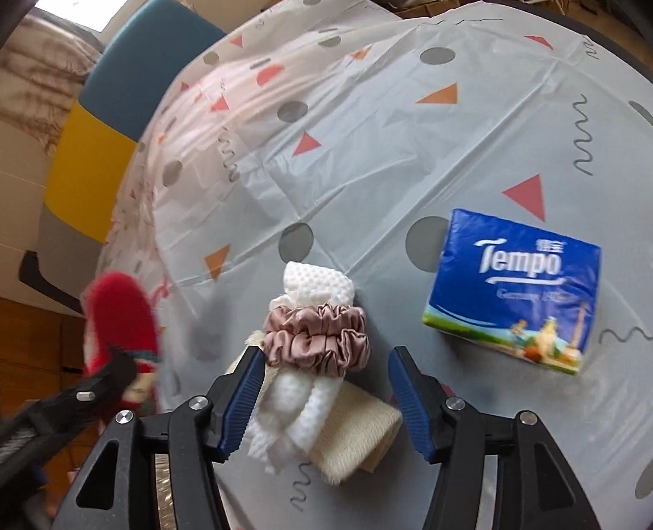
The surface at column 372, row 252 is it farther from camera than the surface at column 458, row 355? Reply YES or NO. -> YES
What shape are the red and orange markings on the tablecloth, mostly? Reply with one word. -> Triangles
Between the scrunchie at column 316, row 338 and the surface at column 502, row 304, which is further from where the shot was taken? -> scrunchie at column 316, row 338
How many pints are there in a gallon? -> There are eight pints in a gallon.
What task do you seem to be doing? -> I seem to be reaching for the bundle of light fabric with the pink scrunchie, perhaps to pick it up or take the scrunchie off.
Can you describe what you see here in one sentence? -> Two black gripper jaws with blue pads reach over a table with a patterned cover, where a blue Tempo pack lies near a bundle of white and cream fabric with a shiny pink scrunchie around it, and a chair and a red fuzzy item are off to the left.
